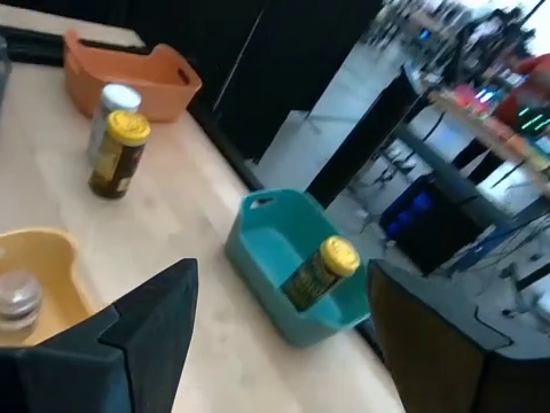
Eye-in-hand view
Looking at the image, is the yellow-lidded spice jar @ (330,265) situated on the gripper's left or right? Reply in plain English.
Right.

Depth of the yellow-lidded spice jar @ (330,265) from the viewer? Reply in plain English.
That's 429 mm.

